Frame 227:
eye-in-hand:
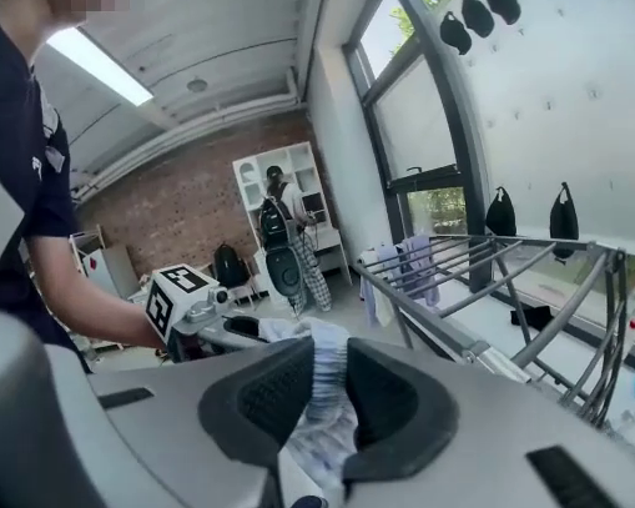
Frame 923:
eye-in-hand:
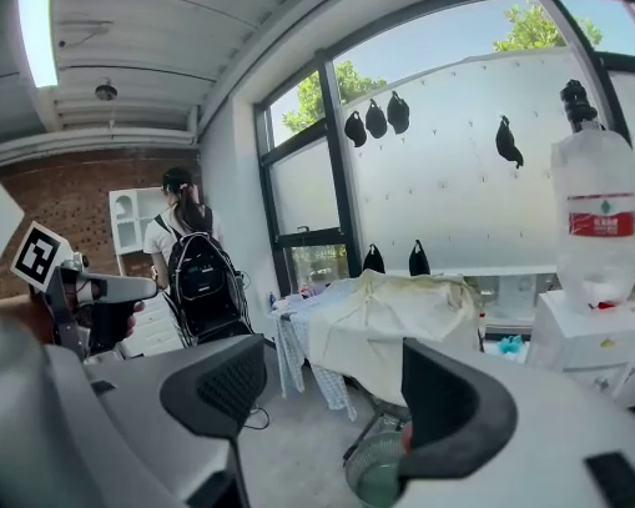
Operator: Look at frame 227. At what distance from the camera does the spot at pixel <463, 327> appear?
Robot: 0.70 metres
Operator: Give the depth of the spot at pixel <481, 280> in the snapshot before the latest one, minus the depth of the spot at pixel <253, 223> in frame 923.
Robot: -0.93 metres
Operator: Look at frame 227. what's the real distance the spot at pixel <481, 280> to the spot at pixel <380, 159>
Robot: 1.24 metres
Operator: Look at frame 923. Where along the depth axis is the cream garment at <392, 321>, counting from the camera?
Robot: 0.46 metres
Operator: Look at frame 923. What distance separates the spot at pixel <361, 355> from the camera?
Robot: 0.45 metres
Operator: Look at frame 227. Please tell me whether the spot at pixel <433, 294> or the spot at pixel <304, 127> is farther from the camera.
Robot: the spot at pixel <304, 127>
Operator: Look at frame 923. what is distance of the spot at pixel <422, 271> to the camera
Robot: 1.02 metres
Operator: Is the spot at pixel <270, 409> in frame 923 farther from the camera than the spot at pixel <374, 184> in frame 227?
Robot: no
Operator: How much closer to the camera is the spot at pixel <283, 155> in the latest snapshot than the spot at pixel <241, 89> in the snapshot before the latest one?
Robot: 0.31 metres
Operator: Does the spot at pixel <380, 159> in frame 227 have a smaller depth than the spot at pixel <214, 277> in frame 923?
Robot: no
